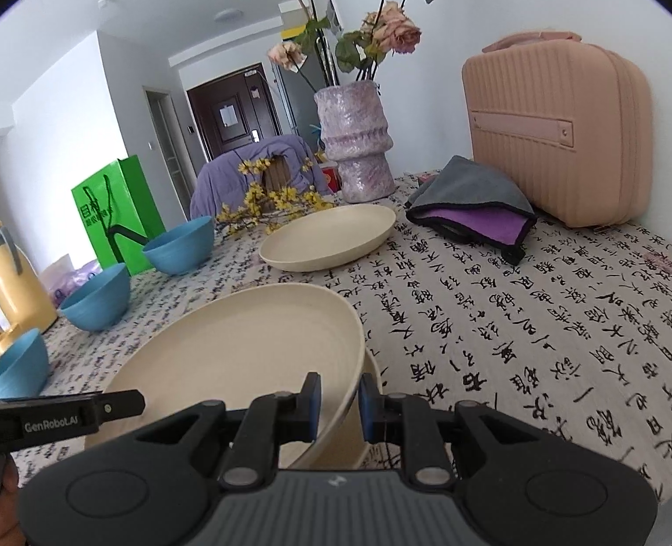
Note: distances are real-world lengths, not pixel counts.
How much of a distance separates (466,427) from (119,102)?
3.415 metres

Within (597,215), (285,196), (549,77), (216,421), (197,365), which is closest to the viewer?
(216,421)

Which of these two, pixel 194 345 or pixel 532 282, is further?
pixel 532 282

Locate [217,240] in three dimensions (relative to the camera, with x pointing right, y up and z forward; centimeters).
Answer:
(-25.8, 7.4, 68.2)

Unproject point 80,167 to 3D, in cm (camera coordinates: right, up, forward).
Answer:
(-238.6, 106.7, 225.6)

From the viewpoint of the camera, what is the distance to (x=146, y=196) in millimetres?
664

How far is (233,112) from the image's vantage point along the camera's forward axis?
4274 mm

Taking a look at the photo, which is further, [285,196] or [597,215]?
[285,196]

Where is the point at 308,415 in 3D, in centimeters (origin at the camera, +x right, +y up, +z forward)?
(-0.8, -4.1, 8.8)

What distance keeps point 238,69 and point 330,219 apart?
15.430ft

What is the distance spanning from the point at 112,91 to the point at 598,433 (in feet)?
11.303

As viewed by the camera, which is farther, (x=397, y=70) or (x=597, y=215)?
(x=397, y=70)

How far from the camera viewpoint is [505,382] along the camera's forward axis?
183 millimetres

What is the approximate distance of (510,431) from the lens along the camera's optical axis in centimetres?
6.8

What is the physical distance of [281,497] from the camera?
4.7 cm

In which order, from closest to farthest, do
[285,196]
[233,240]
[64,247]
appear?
[285,196]
[233,240]
[64,247]

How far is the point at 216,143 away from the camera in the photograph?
4.433 m

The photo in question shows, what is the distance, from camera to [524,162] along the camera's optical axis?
37.4 centimetres

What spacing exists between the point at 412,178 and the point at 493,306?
1.759 ft

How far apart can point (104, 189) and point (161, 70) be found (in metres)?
4.077

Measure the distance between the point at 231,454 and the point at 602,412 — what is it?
20.4 cm

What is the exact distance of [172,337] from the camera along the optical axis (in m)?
0.220

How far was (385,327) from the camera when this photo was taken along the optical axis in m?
0.269
